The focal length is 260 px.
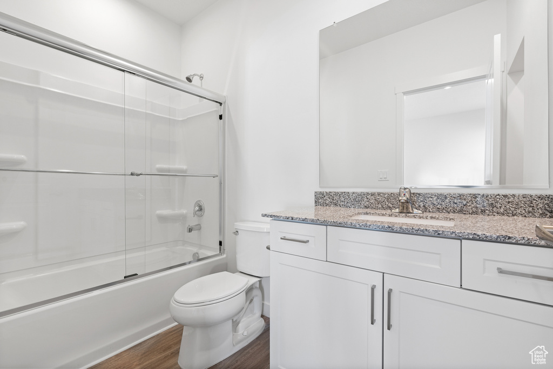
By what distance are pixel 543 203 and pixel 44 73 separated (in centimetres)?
257

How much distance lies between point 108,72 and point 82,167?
639 millimetres

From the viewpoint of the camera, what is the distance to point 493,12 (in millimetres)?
1203

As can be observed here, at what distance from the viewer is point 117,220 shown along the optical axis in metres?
1.77

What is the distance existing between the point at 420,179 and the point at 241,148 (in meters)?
1.41

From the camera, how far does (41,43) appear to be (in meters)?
1.40

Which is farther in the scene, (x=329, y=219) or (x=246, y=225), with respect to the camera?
(x=246, y=225)

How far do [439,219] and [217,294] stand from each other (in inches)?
47.9

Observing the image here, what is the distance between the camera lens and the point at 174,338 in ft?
5.71

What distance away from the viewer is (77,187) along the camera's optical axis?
64.5 inches

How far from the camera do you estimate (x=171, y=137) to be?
79.7 inches

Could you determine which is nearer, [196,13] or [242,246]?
[242,246]

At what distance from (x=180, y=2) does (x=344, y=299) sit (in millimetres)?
2907

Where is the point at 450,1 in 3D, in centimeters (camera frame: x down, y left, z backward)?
(-94, -89, -131)

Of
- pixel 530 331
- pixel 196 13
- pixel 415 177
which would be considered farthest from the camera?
pixel 196 13

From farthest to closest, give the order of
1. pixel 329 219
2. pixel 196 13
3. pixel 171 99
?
pixel 196 13, pixel 171 99, pixel 329 219

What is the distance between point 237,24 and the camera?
90.0 inches

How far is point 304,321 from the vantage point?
1202 mm

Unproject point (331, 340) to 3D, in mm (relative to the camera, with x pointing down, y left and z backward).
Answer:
(673, -239, -1108)

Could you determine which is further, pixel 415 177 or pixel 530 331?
pixel 415 177

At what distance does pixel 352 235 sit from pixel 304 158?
873mm

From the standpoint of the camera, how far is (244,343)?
5.47 ft

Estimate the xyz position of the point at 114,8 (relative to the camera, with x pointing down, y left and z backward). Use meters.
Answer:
(-1.58, 1.46, -2.31)
